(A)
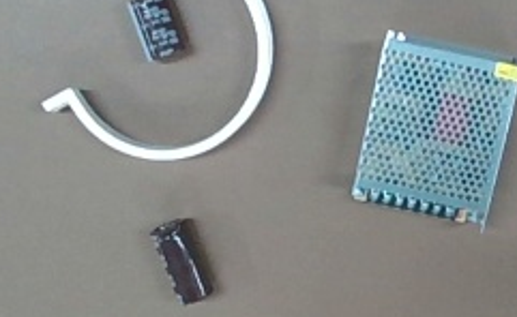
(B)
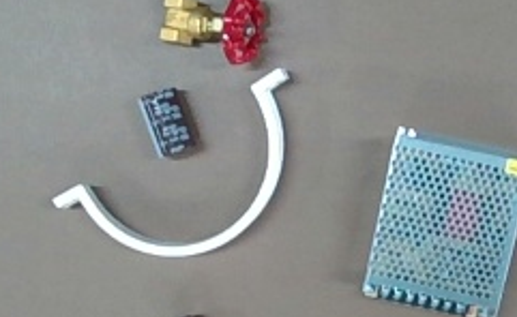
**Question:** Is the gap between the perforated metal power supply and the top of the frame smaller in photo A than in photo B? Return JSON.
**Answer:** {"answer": "yes"}

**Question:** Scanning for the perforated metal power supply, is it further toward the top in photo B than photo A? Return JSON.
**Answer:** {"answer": "no"}

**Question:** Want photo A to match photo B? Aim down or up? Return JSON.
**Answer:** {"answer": "up"}

